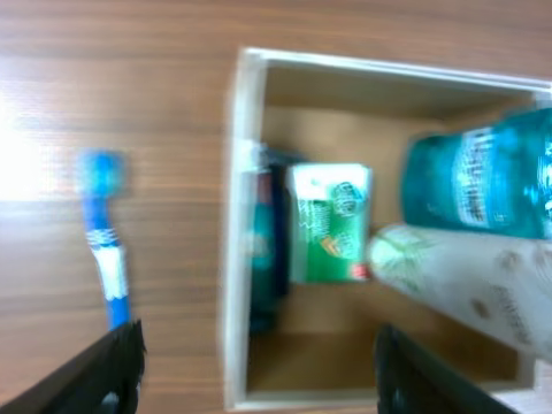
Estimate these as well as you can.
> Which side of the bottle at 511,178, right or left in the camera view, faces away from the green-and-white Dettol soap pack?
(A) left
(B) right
B
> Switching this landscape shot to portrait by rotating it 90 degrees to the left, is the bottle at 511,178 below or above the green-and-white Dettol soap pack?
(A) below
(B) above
B
